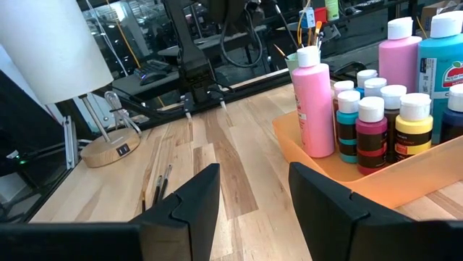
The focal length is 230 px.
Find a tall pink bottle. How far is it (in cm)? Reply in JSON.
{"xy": [311, 75], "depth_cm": 30.6}
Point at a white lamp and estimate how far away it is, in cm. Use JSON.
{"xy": [47, 40], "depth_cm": 44.7}
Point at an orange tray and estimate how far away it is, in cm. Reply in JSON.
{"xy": [430, 170], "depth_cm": 23.7}
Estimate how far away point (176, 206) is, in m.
0.065
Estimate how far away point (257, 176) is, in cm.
36.6
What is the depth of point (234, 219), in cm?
30.2
